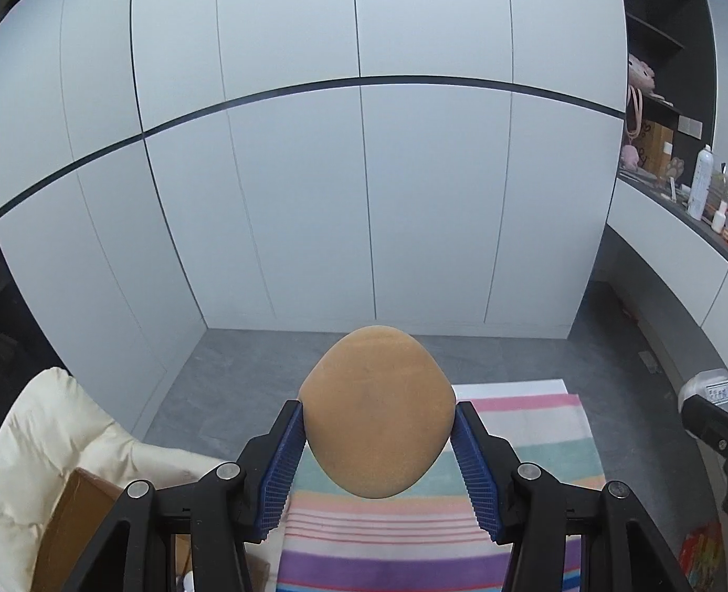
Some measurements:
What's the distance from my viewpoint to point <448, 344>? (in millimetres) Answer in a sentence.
Point <448, 344> is at a depth of 1346 mm.
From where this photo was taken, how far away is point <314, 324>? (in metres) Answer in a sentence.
Measured from the camera, point <314, 324> is 1.452 m away.
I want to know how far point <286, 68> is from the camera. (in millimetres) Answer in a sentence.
The distance from the camera to point <286, 68> is 837 mm.
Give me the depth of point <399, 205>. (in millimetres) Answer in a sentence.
Measured from the camera, point <399, 205> is 1083 mm away.
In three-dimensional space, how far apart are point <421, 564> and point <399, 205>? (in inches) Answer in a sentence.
The real-world distance between point <421, 564> and point <399, 205> is approximately 40.1 in.
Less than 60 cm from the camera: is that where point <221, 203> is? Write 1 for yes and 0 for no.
0
